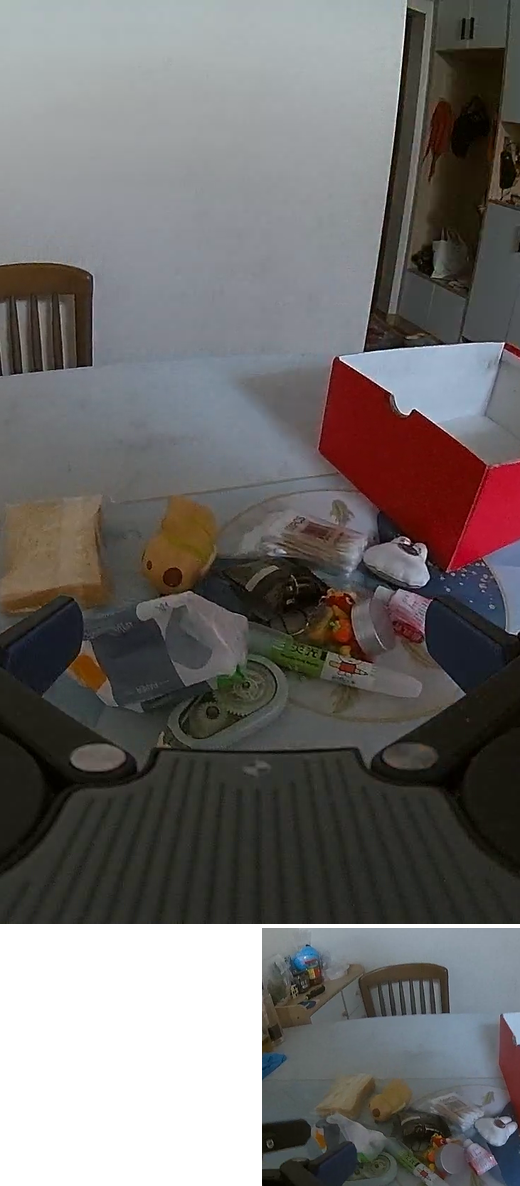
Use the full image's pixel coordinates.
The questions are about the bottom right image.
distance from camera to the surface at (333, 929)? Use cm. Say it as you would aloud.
One hundred thirty-two centimetres.

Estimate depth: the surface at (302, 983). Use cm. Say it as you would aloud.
One hundred twenty-one centimetres.

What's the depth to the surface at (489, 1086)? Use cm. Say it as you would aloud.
Forty-five centimetres.

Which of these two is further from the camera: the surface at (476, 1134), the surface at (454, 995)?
The surface at (454, 995).

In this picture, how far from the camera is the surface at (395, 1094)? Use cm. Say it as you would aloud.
Forty-two centimetres.

